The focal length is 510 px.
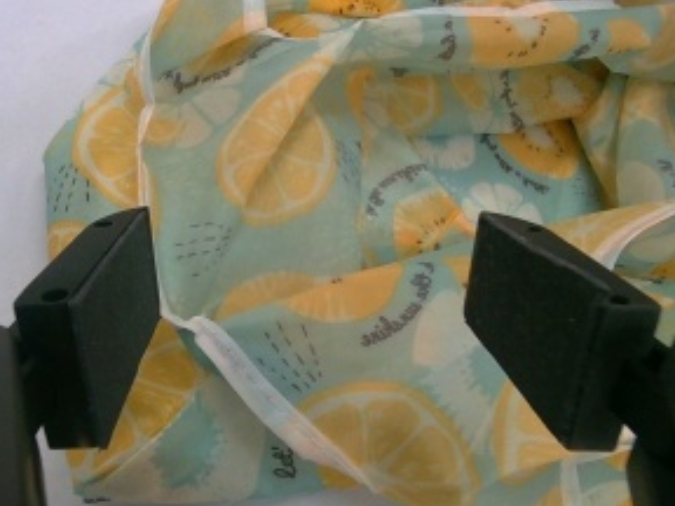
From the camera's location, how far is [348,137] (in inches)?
6.72

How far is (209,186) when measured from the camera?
131mm

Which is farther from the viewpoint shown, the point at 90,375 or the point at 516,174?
the point at 516,174

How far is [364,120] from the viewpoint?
7.26 inches

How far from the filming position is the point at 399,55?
16.4 cm

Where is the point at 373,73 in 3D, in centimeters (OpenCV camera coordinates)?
(1.2, -6.3, 18.2)

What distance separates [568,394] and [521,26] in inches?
5.23

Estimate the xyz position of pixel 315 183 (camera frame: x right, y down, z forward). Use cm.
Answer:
(-0.7, -2.1, 15.4)

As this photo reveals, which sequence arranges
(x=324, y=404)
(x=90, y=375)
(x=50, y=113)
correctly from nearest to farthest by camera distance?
(x=90, y=375) → (x=324, y=404) → (x=50, y=113)

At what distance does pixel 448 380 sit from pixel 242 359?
0.173ft

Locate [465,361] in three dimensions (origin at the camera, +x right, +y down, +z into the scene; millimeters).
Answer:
(32, 28, 134)

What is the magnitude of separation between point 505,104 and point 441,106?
0.03 meters

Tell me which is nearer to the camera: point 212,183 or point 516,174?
point 212,183

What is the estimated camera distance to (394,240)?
17.3cm

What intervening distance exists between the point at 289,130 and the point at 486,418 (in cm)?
9.5

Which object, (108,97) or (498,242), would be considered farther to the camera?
(108,97)

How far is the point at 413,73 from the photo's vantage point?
0.20 metres

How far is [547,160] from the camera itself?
237 millimetres

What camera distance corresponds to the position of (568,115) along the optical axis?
0.24m

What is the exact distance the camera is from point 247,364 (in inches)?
4.37

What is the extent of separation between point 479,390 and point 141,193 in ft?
0.33

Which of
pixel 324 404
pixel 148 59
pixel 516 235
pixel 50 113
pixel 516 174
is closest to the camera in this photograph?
pixel 516 235

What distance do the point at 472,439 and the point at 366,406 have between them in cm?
2.6
